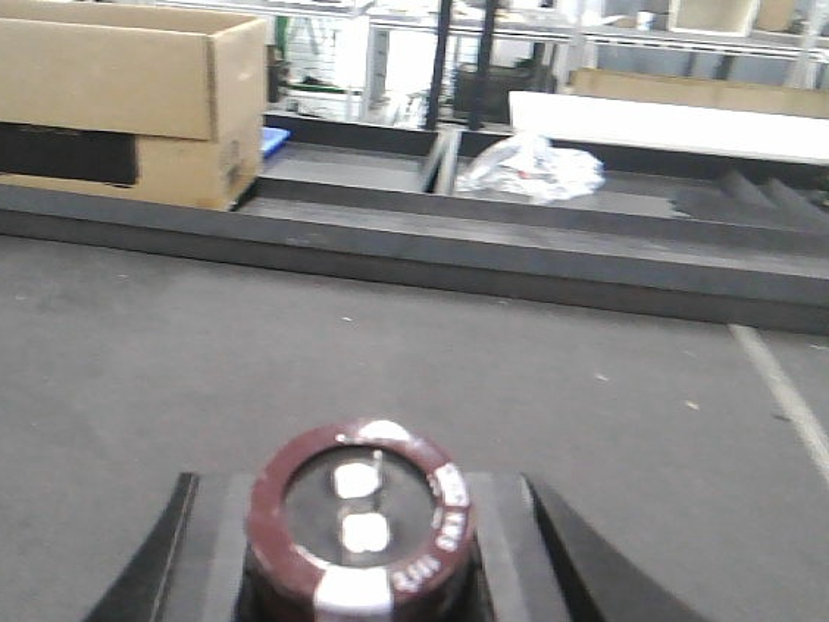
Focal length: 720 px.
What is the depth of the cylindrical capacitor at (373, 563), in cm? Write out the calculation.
True size ≈ 2.7 cm
Edge pixels: (252, 563), (471, 563)
Size in pixels = 471 - 252 = 219 px
Depth = focal length · true size / size in pixels = 720 · 2.7 / 219 = 8.9 cm
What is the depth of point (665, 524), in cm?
61.7
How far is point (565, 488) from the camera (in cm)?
65.0
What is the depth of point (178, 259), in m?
1.029
